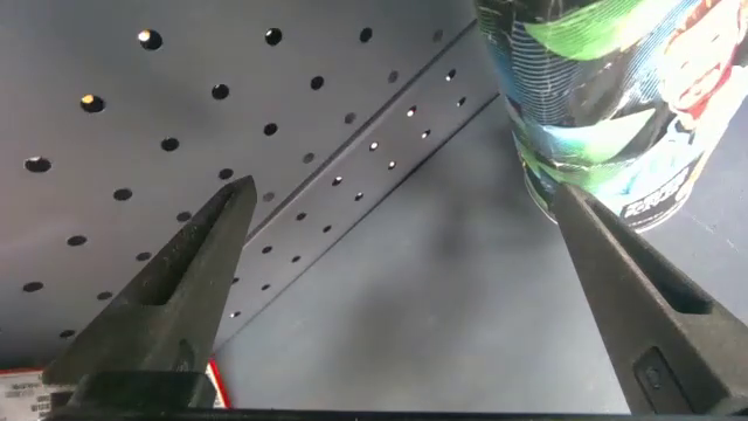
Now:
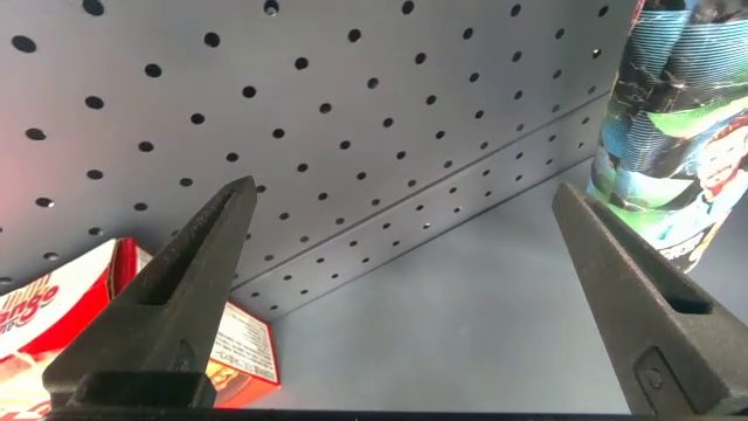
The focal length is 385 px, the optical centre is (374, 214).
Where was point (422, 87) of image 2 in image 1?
[246, 20]
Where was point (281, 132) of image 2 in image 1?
[40, 163]
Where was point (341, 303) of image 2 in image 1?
[284, 315]
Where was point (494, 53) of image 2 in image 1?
out of view
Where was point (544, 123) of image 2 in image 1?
[472, 18]
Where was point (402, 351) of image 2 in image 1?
[364, 362]
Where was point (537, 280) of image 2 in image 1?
[510, 234]
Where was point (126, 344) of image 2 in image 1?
on the gripper
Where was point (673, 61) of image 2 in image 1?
out of view
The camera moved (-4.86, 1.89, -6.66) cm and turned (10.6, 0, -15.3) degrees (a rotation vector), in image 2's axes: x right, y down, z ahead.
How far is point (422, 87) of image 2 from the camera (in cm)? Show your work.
Same point in image 1: (246, 20)
Lens distortion: small
Corrected for the turn = (246, 20) rotated by (-10.6, 0, 15.3) degrees = (298, 78)
Shift in x = 298 − 422 = -124 px
Pixels from centre = 298 − 374 = -76 px
Depth = (focal length × move right − pixels from centre × move ahead) / shift = (385 × (-4.86) − (-76) × (-6.66)) / (-124) = (-1871.1 − 506.16) / (-124) = -2377.26 / (-124) = 19.2 cm
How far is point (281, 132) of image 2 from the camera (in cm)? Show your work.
Same point in image 1: (40, 163)
Lens distortion: small
Corrected for the turn = (40, 163) rotated by (-10.6, 0, 15.3) degrees = (65, 150)
Shift in x = 65 − 281 = -216 px
Pixels from centre = 65 − 374 = -309 px
Depth = (focal length × move right − pixels from centre × move ahead) / shift = (385 × (-4.86) − (-309) × (-6.66)) / (-216) = (-1871.1 − 2057.94) / (-216) = -3929.04 / (-216) = 18.2 cm
